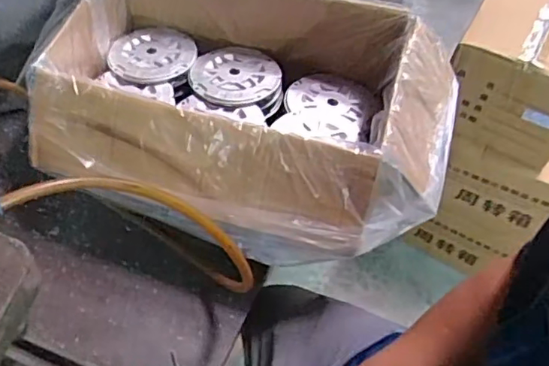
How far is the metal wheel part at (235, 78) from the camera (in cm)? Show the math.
Endpoints: (187, 80), (282, 80)
Real span ~ 14.7 cm
Span in the image = 282 - 187 = 95 px
Focal length ~ 550 px
Distance = focal length * real span / span in the image = 550 * 14.7 / 95 = 85.1 cm
